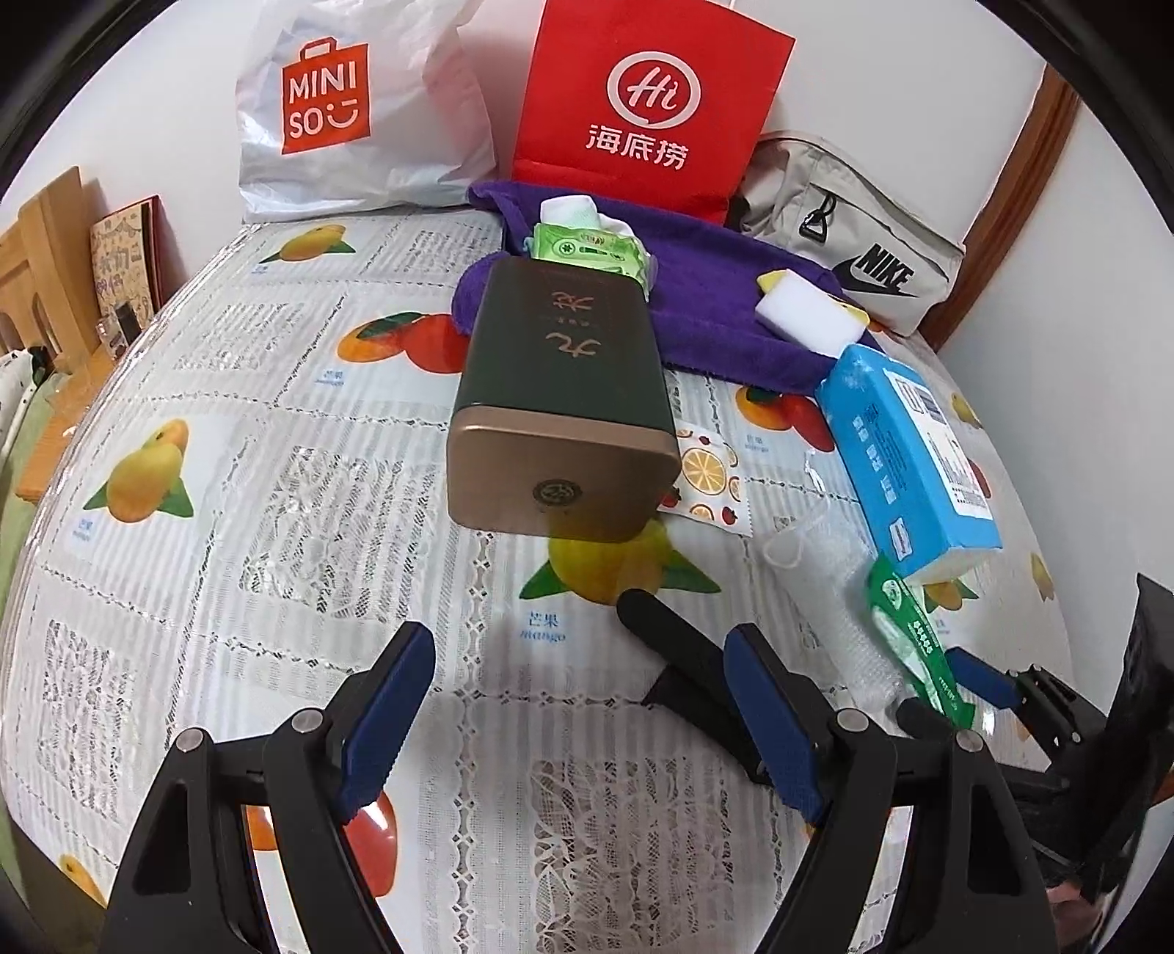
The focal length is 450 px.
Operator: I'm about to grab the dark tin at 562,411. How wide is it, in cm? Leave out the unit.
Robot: 7.5
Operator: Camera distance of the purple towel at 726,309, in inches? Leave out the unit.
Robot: 13.1
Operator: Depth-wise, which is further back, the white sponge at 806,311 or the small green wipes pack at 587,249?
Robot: white sponge
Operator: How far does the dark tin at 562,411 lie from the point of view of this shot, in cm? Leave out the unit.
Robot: 14.5
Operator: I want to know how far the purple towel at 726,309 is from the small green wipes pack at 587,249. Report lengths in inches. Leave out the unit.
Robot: 5.8
